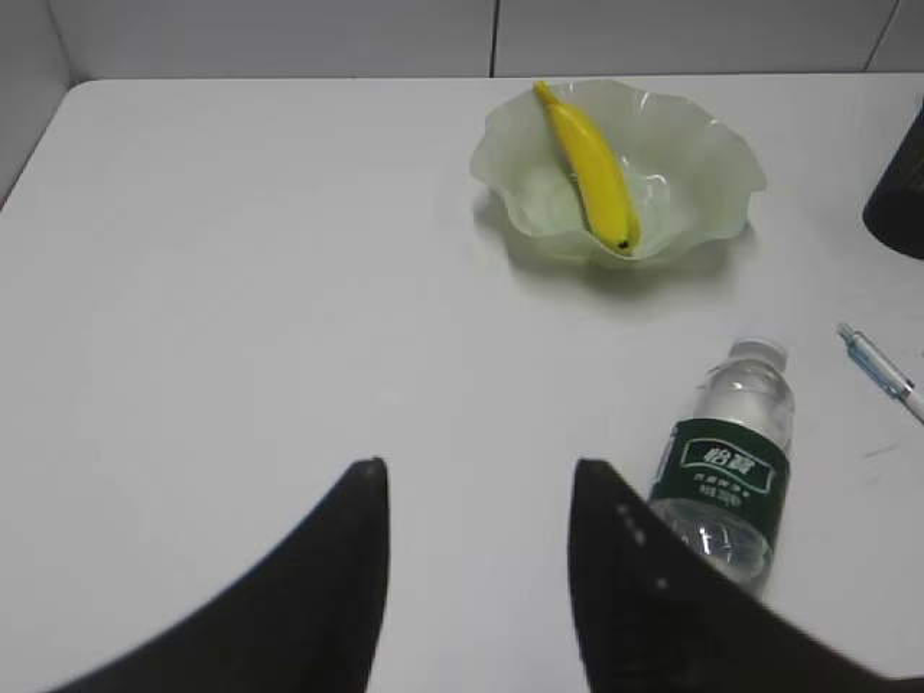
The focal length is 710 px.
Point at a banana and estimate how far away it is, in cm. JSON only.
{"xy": [608, 205], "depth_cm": 49.3}
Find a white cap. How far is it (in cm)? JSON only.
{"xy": [748, 347], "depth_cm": 42.0}
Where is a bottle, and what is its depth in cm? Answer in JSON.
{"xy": [724, 472], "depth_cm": 34.3}
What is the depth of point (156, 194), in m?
0.550
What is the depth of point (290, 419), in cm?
41.6
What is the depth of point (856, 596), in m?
0.361
